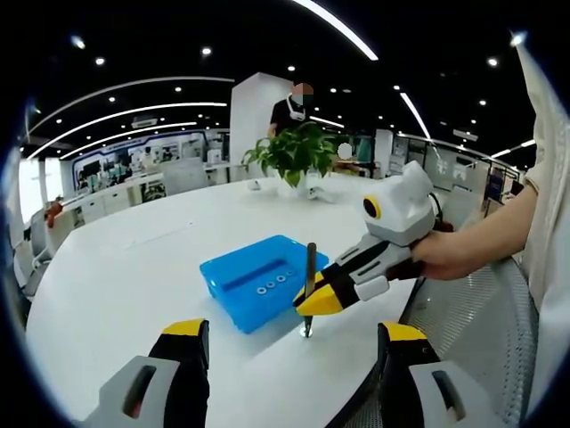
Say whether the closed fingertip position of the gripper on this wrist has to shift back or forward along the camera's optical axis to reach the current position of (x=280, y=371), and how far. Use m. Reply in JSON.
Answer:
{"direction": "forward", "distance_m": 0.049}

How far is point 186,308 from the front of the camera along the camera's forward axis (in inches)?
9.27

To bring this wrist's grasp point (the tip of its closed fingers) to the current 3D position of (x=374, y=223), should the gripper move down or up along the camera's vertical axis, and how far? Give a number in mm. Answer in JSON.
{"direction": "up", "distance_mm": 68}

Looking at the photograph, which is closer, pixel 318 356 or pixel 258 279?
pixel 318 356

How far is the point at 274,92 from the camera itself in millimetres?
2458

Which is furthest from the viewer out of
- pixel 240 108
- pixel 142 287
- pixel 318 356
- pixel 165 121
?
pixel 165 121

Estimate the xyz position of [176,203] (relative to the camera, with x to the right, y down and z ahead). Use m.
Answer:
(-0.546, -0.131, 0.737)

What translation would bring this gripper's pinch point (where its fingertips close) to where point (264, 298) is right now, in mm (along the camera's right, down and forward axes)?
(-39, 19, 93)

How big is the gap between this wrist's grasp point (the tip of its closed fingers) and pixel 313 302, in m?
0.066

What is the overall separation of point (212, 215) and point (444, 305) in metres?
0.667

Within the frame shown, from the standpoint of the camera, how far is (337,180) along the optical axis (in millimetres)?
1358

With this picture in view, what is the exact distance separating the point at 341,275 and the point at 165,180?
5.475 ft

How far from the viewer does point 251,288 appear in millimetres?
286

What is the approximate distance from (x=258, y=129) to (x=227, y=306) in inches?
116.06

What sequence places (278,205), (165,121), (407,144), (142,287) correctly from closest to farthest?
1. (142,287)
2. (278,205)
3. (165,121)
4. (407,144)

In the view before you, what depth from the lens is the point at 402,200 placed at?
6.12 inches

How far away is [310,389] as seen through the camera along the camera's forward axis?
14.4 centimetres

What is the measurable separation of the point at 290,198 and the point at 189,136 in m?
4.845

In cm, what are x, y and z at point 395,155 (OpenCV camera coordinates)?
(296.8, -225.0, 463.1)

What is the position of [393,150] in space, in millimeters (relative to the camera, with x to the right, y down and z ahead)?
(2894, -2411, 4619)

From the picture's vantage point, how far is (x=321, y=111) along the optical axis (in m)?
4.275

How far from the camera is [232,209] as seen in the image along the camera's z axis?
0.659m

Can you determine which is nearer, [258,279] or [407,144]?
[258,279]

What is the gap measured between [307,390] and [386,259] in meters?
0.159

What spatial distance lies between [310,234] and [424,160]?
17.999 ft

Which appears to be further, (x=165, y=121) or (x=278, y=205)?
(x=165, y=121)

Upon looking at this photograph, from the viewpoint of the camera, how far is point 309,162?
27.60 inches
